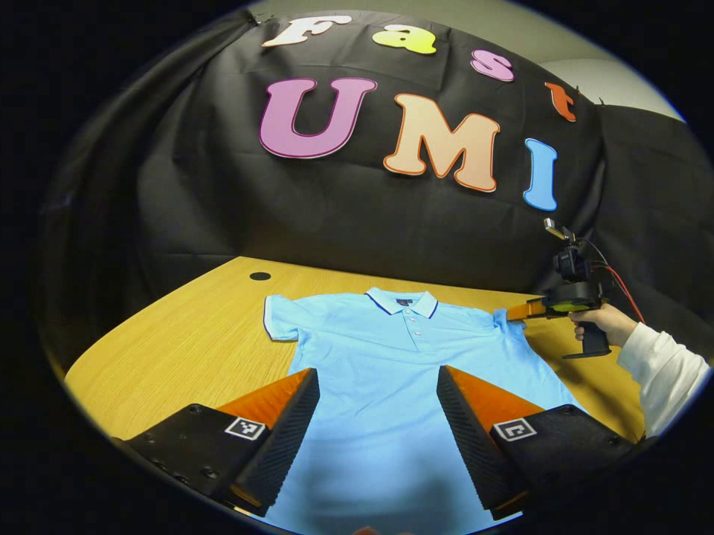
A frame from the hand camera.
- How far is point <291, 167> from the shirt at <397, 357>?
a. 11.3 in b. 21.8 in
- b. 21.8 in
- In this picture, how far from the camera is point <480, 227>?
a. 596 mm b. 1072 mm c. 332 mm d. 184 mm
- a. 596 mm
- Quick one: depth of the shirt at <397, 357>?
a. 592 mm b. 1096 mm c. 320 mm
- c. 320 mm
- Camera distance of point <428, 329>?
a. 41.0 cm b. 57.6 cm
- a. 41.0 cm
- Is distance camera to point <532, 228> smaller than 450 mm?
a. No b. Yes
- a. No
